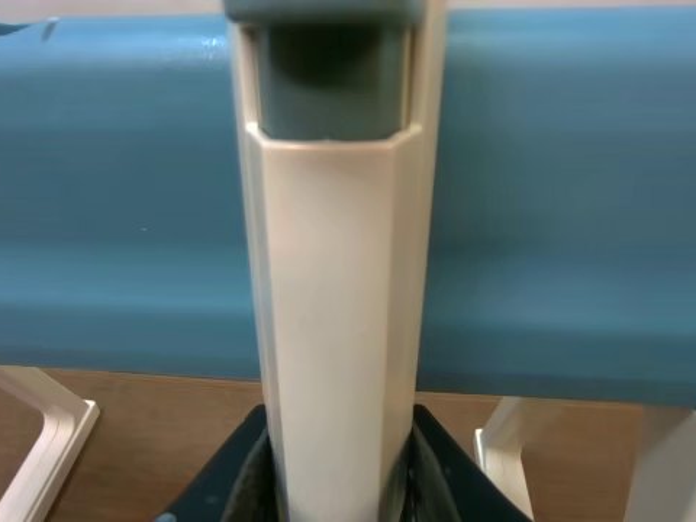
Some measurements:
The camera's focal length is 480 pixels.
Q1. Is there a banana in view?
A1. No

Q2. Length of the straight line joining the spot at pixel (x=556, y=321) and the spot at (x=340, y=290) in meters? A rough figure will do.
A2. 0.05 m.

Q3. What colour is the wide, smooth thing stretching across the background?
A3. Blue

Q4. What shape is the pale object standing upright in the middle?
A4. Long and narrow, tapering downward

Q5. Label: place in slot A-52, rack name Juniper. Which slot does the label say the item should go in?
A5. The label says it should go in slot A-52.

Q6. what is distance of the spot at pixel (x=168, y=444) to the camera
Measure in meters. A rough figure will do.
A6. 0.32 m.

Q7. Depth-wise, the spot at pixel (x=312, y=119) or the spot at pixel (x=592, y=338): which comes first?
A7. The spot at pixel (x=312, y=119).

Q8. whether the spot at (x=340, y=290) is farther from the viewer than the spot at pixel (x=556, y=321)
Write 1 for yes and 0 for no.
A8. 0

